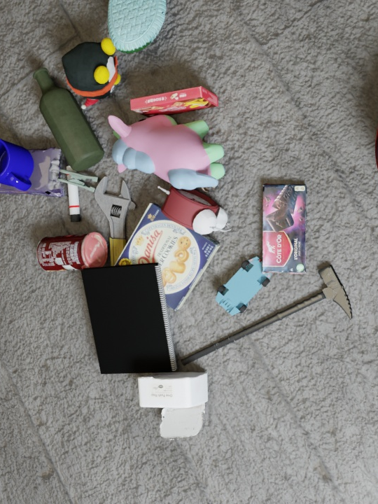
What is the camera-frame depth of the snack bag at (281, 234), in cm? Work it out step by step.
Opposite edges: (284, 184), (284, 272)
Physical size across the view ≈ 15.1 cm
Size in the image = 272 - 184 = 88 px
Focal length ≈ 640 px
Distance from the camera = focal length * physical size / size in the image = 640 * 15.1 / 88 = 109.8 cm
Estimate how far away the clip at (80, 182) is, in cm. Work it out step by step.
Opposite edges: (58, 173), (98, 182)
Physical size across the view ≈ 7.7 cm
Size in the image = sqrt((98 - 58)^2 + (182 - 173)^2) = 41 px
Distance from the camera = focal length * physical size / size in the image = 640 * 7.7 / 41 = 120.2 cm
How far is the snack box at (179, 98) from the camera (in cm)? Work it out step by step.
Opposite edges: (131, 110), (215, 94)
Physical size across the view ≈ 15.0 cm
Size in the image = sqrt((215 - 131)^2 + (110 - 94)^2) = 86 px
Distance from the camera = focal length * physical size / size in the image = 640 * 15.0 / 86 = 111.6 cm
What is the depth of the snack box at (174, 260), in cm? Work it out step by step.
Opposite edges: (130, 236), (199, 281)
Physical size across the view ≈ 14.8 cm
Size in the image = sqrt((199 - 130)^2 + (281 - 236)^2) = 82 px
Distance from the camera = focal length * physical size / size in the image = 640 * 14.8 / 82 = 115.5 cm
